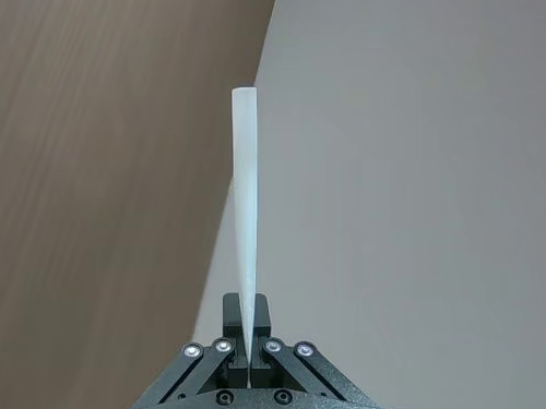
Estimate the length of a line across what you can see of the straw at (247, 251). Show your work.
Physical size ~ 9.7 cm
Opposite edges: (244, 87), (250, 354)
Size in pixels = sqrt((250 - 244)**2 + (354 - 87)**2) = 267 px
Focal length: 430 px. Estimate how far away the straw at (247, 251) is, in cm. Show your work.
Depth = focal length * physical size / size in pixels = 430 * 9.7 / 267 = 15.6 cm
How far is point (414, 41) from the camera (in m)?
0.606
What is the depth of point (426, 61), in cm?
58.6
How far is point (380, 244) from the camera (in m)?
0.529
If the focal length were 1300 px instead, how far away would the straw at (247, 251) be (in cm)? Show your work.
Depth = focal length * physical size / size in pixels = 1300 * 9.7 / 267 = 47.2 cm
